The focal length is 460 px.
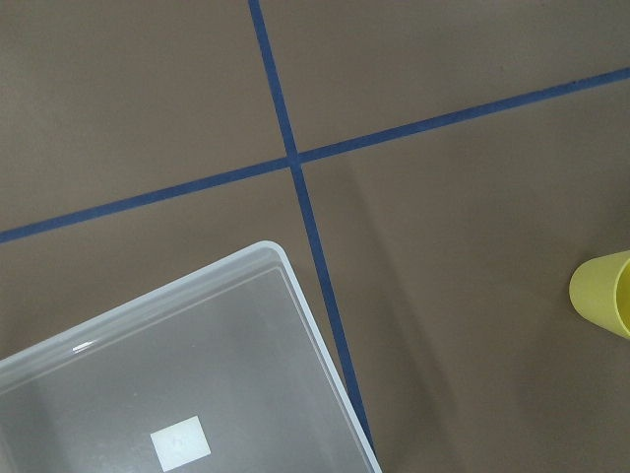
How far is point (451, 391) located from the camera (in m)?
0.40

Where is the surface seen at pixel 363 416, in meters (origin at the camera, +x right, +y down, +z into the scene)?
(0.042, 0.155, 0.401)

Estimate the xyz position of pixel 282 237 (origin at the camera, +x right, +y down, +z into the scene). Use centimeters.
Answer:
(-3.0, -0.1, 41.2)

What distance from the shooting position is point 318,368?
1.318 feet

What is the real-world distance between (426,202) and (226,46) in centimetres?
23.3

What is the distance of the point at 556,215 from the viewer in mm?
410

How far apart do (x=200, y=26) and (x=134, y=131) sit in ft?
0.38

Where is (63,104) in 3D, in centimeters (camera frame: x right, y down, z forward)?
(-23.3, -12.4, 42.2)

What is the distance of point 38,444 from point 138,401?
9.6cm

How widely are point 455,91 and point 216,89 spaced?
0.22 m

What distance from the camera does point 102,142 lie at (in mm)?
420

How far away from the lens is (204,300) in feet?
1.33

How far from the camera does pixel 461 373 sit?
40.2cm

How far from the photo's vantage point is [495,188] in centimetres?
41.2

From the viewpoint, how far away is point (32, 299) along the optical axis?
0.41 metres

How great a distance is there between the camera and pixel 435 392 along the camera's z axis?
401mm

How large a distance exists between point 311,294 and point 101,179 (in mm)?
217

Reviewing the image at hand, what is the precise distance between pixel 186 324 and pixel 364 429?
7.14 inches
